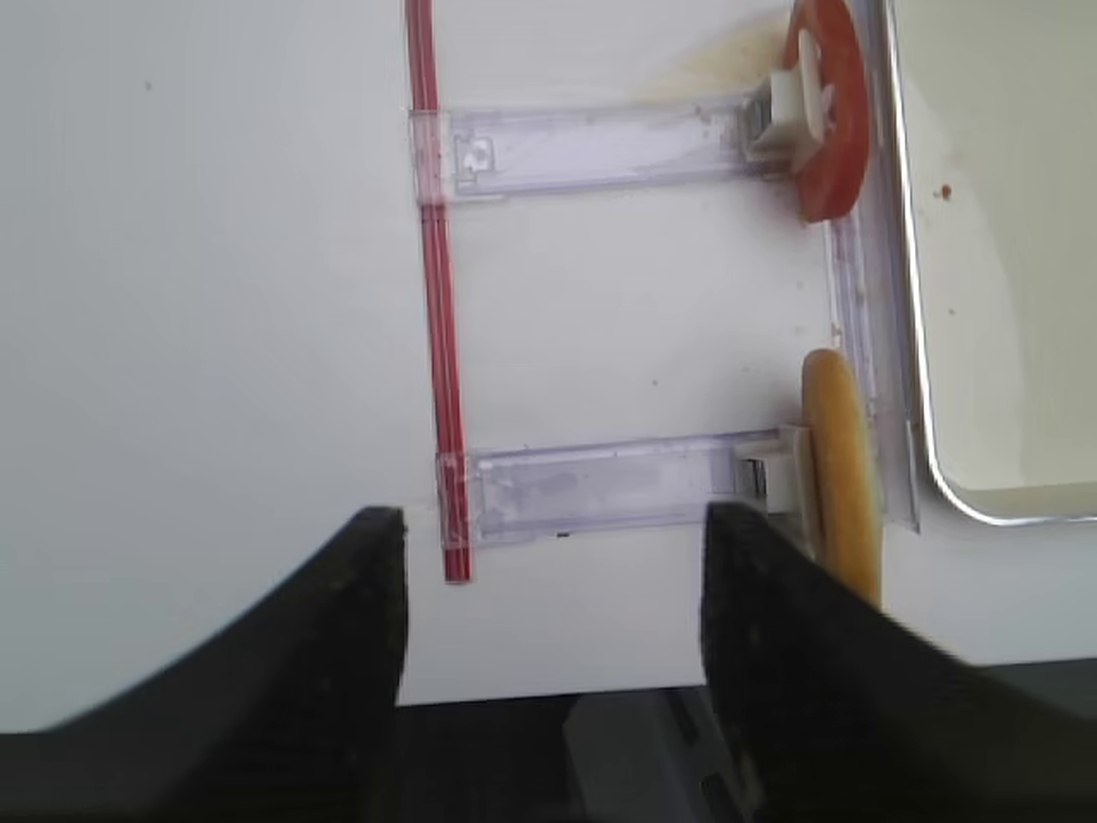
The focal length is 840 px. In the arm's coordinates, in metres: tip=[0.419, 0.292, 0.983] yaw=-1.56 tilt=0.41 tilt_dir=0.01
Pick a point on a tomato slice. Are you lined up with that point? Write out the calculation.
Tomato slice: at (832, 179)
Where the gripper would land: (549, 461)
Error right in the image ≈ 0.098 m
Error up in the image ≈ 0.101 m
Image right, in the arm's axes = (cos(yaw), sin(yaw)) = (cos(-1.56), sin(-1.56)) = (0.011, -1.000)
Image up, in the arm's axes = (-sin(yaw), cos(yaw)) = (1.000, 0.011)
Move = error right * image right + error up * image up = 0.098 * (0.011, -1.000) + 0.101 * (1.000, 0.011) = (0.102, -0.097) m
New position = tip + move = (0.419, 0.292) + (0.102, -0.097) = (0.521, 0.195) m
Distance to move = sqrt(0.102^2 + (-0.097)^2) = 0.141 m
Lined up (within 0.02 m)? 0.141 >= 0.02, so no
